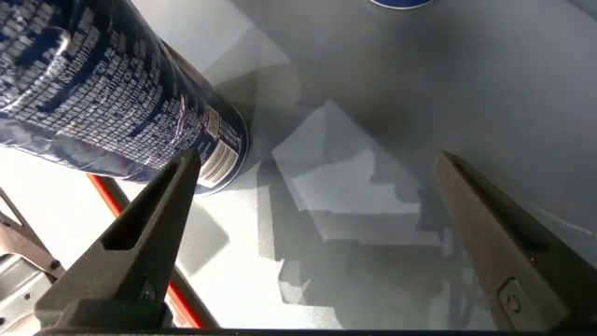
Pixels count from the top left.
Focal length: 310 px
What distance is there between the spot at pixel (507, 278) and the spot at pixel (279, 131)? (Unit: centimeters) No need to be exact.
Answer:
16cm
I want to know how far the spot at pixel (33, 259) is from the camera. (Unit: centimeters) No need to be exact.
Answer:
33cm
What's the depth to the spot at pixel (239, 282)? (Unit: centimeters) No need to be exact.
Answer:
19cm
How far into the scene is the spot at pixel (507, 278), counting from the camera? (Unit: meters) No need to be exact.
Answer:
0.08m
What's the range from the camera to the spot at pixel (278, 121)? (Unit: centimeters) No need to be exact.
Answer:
21cm
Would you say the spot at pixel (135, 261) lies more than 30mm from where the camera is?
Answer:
Yes
